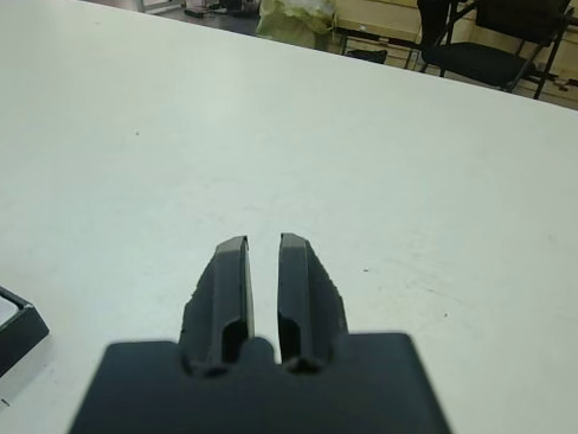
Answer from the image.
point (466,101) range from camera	48.0 centimeters.
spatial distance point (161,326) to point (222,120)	24.7 centimeters.
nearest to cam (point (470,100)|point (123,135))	Point (123,135).
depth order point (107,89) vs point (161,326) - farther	Point (107,89).
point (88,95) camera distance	37.6 centimeters.
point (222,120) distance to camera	36.1 centimeters.
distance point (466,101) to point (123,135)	41.2 centimeters.
